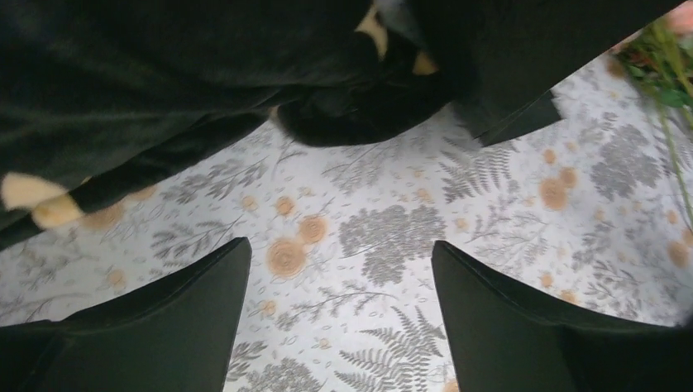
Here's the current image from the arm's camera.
What distance separates the surface at column 303, row 288 from the camera? -> ~36.5 cm.
Depth reading at the surface at column 434, row 291? -> ~40.0 cm.
I'm trying to tell which is farther from the camera, the surface at column 371, row 203 or the surface at column 151, row 179. -> The surface at column 371, row 203.
Would you say the surface at column 542, row 60 or the surface at column 475, row 210 is farther from the camera? -> The surface at column 475, row 210.
Find the distance between the surface at column 586, row 255 and the camera. -> ~46.7 cm.
